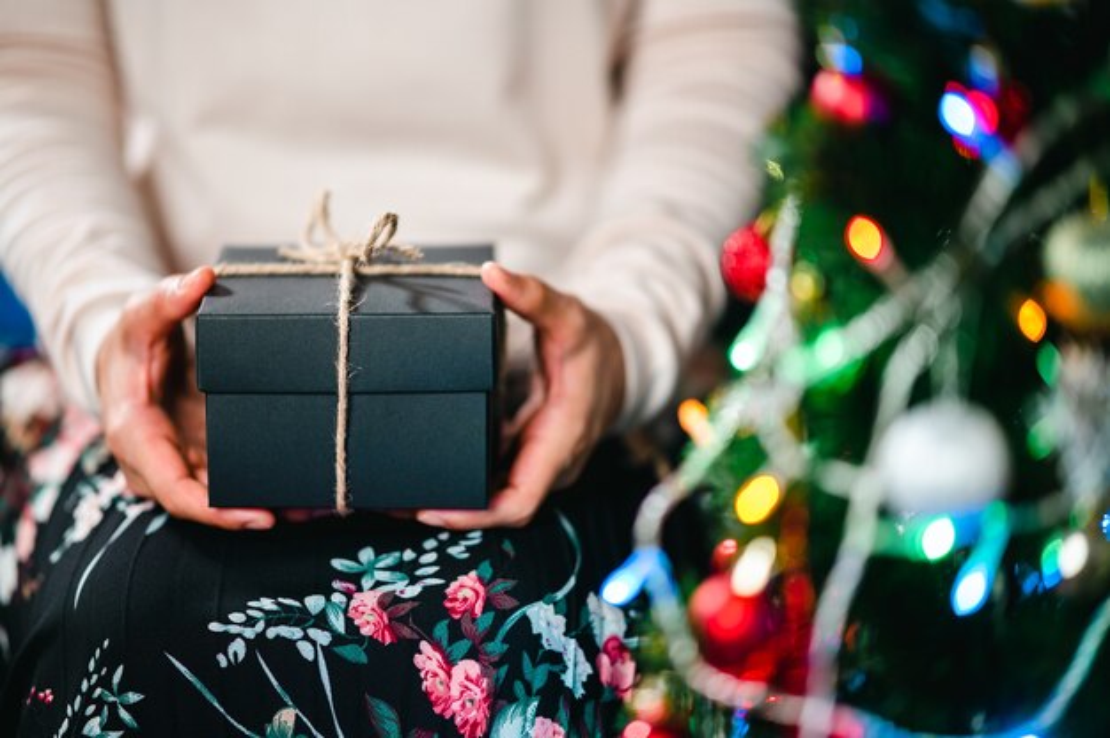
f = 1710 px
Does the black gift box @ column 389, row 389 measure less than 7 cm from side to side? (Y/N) N
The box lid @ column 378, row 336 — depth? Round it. Approximately 75 cm.
